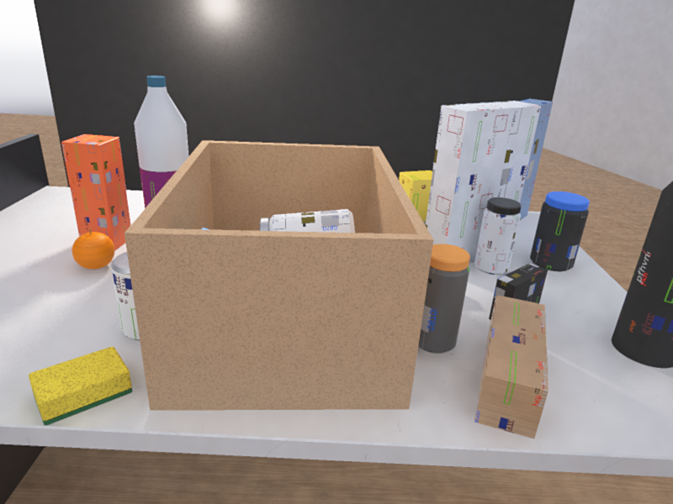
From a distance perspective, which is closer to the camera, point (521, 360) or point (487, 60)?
point (521, 360)

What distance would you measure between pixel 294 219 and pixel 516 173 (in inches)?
18.48

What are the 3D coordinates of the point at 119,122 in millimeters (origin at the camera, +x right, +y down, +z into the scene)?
(-575, -344, 1308)

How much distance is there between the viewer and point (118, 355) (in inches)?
23.56

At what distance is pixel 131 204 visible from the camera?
3.806 ft

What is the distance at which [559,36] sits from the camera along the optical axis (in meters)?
1.202

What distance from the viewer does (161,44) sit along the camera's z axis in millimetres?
1226

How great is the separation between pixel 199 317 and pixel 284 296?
92 millimetres

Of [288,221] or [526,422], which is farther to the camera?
[288,221]

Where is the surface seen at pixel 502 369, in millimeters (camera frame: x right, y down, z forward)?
(186, 131, 553)

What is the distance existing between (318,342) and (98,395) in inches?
10.21

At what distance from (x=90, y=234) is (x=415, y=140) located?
2.728 feet

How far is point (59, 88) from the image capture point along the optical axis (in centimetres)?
127.4

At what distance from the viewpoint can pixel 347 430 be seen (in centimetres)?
55.1

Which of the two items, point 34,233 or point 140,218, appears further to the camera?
point 34,233

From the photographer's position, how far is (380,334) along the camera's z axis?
0.538 metres

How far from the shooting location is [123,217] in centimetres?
94.8
